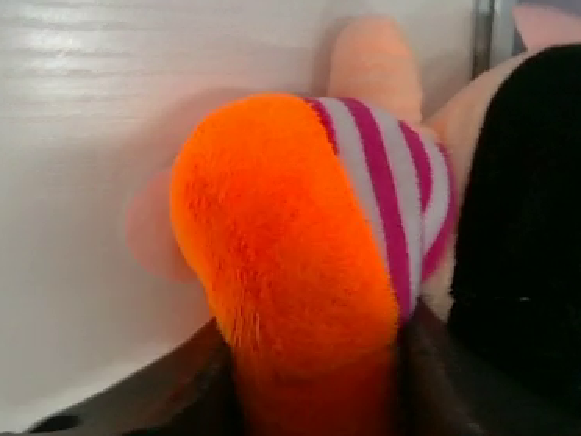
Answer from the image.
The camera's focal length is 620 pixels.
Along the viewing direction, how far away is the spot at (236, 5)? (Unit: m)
0.154m.
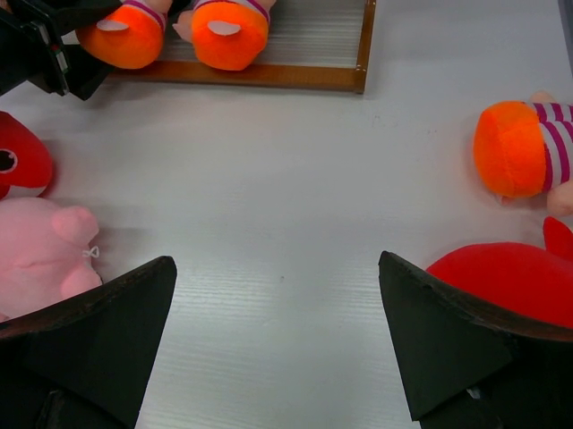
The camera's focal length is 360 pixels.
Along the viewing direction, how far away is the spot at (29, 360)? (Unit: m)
0.066m.
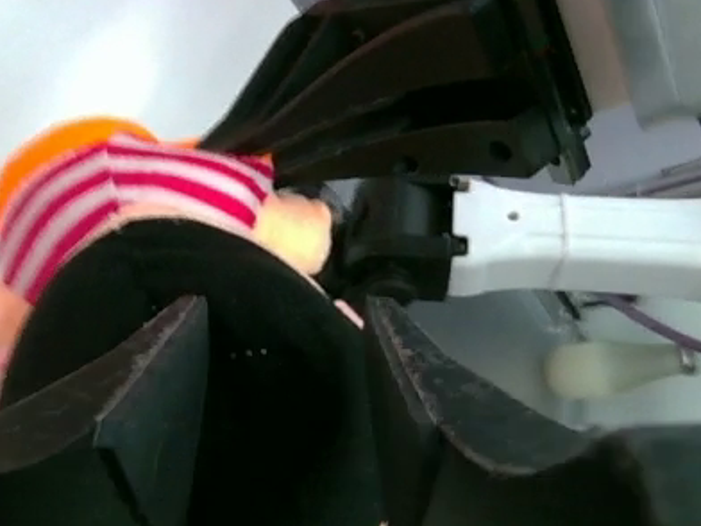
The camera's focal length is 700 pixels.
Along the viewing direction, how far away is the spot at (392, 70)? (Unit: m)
0.201m.
